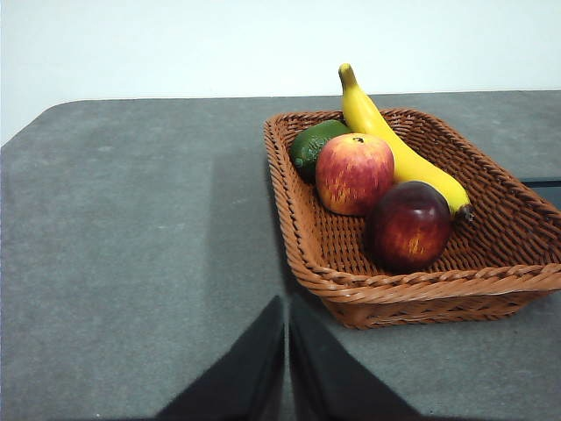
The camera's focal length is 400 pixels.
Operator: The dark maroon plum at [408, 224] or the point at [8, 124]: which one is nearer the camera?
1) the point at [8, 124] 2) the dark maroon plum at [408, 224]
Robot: 2
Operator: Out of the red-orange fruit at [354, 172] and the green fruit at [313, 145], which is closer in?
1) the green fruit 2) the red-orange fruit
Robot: 2
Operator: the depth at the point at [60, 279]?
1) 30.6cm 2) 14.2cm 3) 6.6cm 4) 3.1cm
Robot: 1
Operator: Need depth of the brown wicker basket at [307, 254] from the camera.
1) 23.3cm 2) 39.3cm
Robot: 1
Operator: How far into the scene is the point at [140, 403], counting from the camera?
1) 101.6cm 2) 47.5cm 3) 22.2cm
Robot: 3
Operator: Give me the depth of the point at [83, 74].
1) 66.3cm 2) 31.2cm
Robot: 1
